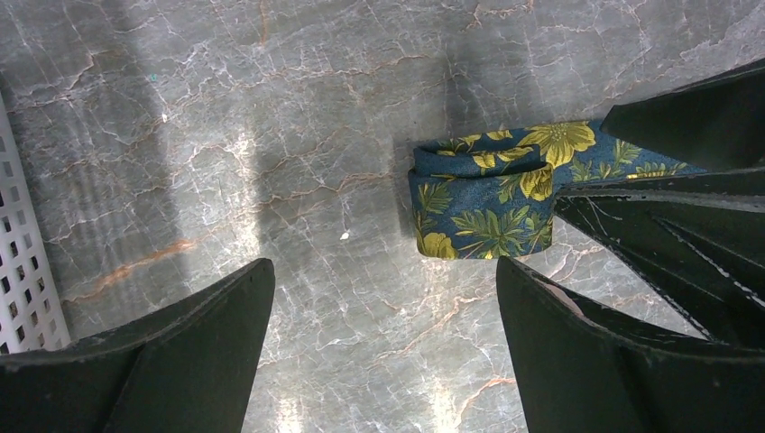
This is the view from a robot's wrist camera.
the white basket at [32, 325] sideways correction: left by 14.7cm
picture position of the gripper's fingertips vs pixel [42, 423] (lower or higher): higher
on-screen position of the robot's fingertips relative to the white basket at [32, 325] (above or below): above
